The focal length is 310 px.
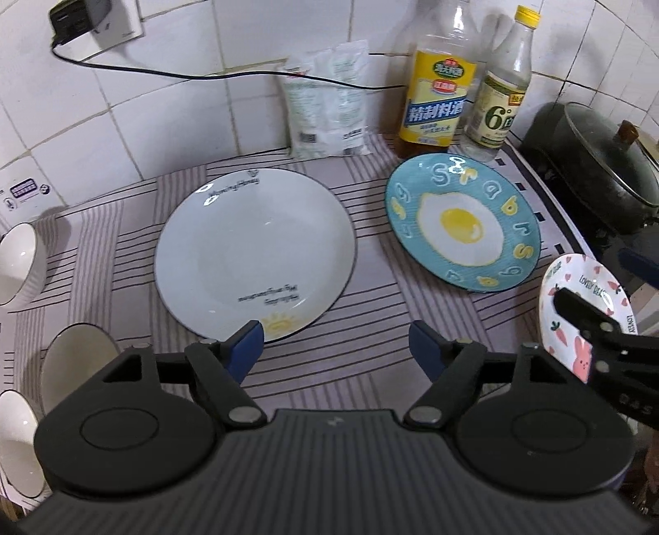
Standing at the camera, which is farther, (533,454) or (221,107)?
(221,107)

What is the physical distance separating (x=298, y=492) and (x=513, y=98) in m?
0.437

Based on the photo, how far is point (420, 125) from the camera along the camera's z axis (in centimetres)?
34.8

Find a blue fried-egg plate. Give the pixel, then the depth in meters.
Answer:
(461, 222), 0.339 meters

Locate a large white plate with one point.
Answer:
[255,264]

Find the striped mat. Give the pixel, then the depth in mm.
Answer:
(371, 362), 263 mm

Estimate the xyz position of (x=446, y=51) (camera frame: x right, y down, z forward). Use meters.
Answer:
(0.124, -0.225, 0.265)

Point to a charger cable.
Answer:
[206,77]

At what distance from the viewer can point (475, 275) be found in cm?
29.7

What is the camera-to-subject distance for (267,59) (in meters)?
0.293

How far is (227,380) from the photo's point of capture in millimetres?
75

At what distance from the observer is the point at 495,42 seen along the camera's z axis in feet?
0.979

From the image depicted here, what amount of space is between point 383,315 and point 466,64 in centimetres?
28.7

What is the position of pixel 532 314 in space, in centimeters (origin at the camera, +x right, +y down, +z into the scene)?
(22.1, 6.3, 28.5)

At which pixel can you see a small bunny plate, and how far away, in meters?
(564, 275), 0.295 meters

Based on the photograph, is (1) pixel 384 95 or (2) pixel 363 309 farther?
(1) pixel 384 95

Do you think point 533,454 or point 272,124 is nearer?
point 533,454

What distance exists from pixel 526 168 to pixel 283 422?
0.520 m

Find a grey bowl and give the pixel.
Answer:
(74, 366)

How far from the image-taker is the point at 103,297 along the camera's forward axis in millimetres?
283

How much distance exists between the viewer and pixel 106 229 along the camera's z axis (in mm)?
326

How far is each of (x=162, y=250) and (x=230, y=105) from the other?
7.60 inches

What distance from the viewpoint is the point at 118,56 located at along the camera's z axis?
21.7 cm
